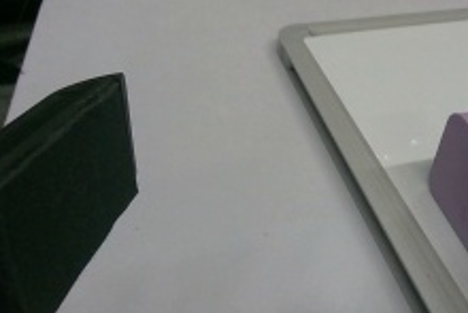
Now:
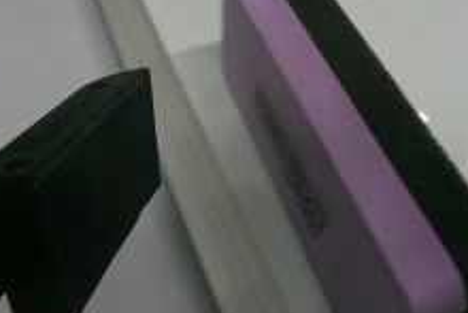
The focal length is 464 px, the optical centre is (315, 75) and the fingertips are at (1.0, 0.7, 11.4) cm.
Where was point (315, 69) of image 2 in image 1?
out of view
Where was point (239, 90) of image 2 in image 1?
[448, 197]
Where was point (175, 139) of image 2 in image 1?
[402, 233]
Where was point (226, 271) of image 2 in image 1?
out of view
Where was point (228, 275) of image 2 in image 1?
out of view
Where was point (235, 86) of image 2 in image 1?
[441, 194]
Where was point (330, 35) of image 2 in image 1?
out of view
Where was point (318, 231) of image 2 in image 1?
out of view
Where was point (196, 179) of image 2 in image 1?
[427, 269]
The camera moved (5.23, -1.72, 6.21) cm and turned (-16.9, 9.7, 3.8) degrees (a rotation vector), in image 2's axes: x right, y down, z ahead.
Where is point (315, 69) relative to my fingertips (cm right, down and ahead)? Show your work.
Match in image 1: out of view, so can't triangulate
Estimated depth ≈ 12.1 cm
Right of the camera = (x − centre x) × depth / focal length = (315 − 315) × 12.1 / 464 = 0.0 cm
Down from the camera = (y − centre y) × depth / focal length = (69 − 75) × 12.1 / 464 = -0.2 cm
From the fingertips = (right, down, depth) − fingertips = (0.0, -0.2, 12.1) − (1.0, 0.7, 11.4) = (-1.0, -0.9, 0.7) cm
Is that point where the fingertips would close? maybe
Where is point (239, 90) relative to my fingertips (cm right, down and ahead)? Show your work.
Match in image 1: (448, 197)
Lens distortion: small
Without the rotation = (448, 197) rotated by (16.9, -9.7, -3.8) degrees = (366, 50)
Disparity in x = 366 − 239 = 127 px
Pixels from centre = 366 − 315 = 51 px
Depth = (focal length × move right − pixels from centre × move ahead) / disparity = (464 × 5.23 − 51 × 6.21) / 127 = (2426.72 − 316.71) / 127 = 2110.01 / 127 = 16.6 cm
Right of the camera = (x − centre x) × depth / focal length = (239 − 315) × 16.6 / 464 = -2.7 cm
Down from the camera = (y − centre y) × depth / focal length = (90 − 75) × 16.6 / 464 = 0.5 cm
From the fingertips = (right, down, depth) − fingertips = (-2.7, 0.5, 16.6) − (1.0, 0.7, 11.4) = (-3.7, -0.2, 5.2) cm
Is that point where the fingertips would close? no
